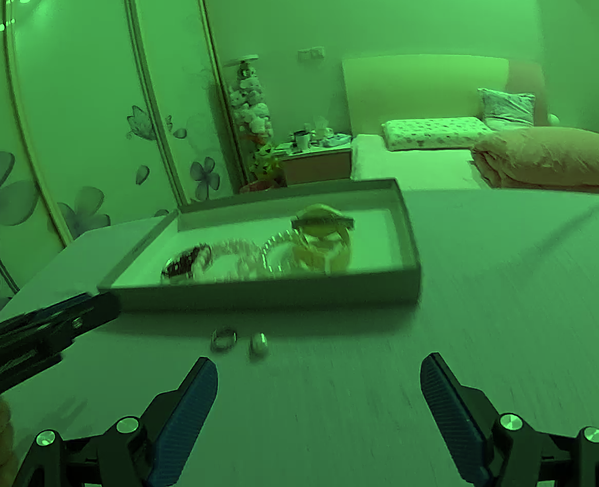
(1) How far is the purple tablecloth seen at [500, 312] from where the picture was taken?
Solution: The depth is 20 centimetres.
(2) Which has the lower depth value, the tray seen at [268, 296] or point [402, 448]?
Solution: The nearer one is point [402, 448].
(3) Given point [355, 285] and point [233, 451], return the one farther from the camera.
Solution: Point [355, 285] is further.
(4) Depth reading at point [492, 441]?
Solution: It's 6 centimetres away.
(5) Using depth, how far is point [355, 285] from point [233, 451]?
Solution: The distance is about 14 centimetres.
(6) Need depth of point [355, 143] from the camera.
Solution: 193 centimetres or so.
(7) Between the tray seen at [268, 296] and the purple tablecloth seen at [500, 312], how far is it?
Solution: Roughly 18 centimetres.
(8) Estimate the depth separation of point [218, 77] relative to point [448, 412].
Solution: 196 centimetres more distance.
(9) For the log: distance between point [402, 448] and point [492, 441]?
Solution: It's about 10 centimetres.
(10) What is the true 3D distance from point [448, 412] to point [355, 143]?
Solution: Around 200 centimetres.
